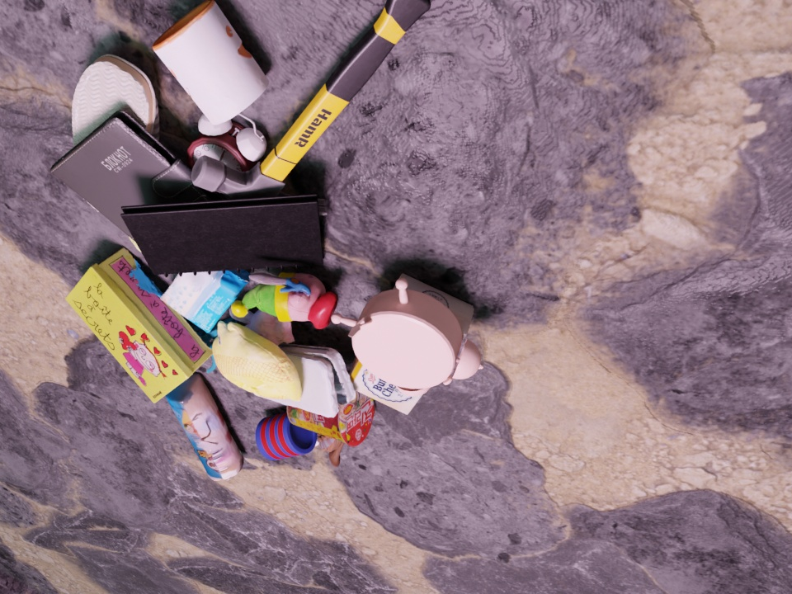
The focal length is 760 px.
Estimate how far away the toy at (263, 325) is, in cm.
112.7
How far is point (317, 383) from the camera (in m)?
1.111
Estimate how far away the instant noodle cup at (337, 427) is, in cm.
118.2
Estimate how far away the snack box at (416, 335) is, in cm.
104.3
